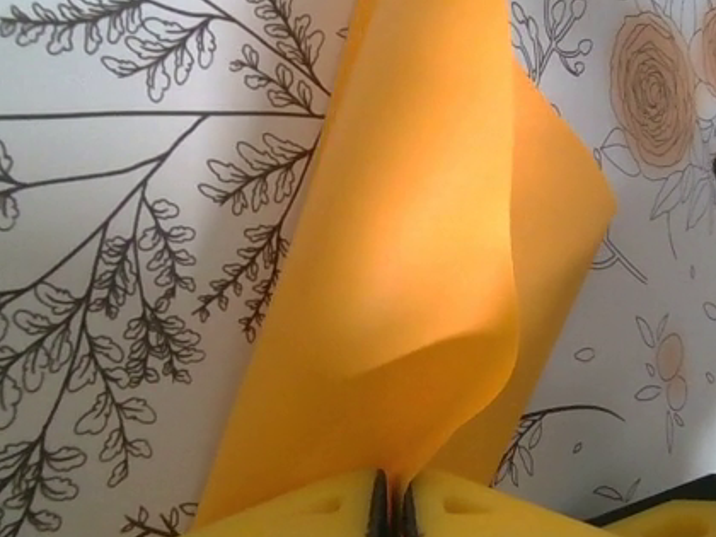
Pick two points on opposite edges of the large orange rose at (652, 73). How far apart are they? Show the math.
Physical size ≈ 3.8 cm
Endpoints: (652, 12), (652, 167)
Size in pixels = 167 - 12 = 155 px
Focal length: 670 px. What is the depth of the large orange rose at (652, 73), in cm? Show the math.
Depth = focal length × physical size / size in pixels = 670 × 3.8 / 155 = 16.4 cm
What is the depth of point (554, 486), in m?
0.136
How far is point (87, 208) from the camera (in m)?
0.081
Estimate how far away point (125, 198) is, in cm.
8.4
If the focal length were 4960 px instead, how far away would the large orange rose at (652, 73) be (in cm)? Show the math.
Depth = focal length × physical size / size in pixels = 4960 × 3.8 / 155 = 121.6 cm
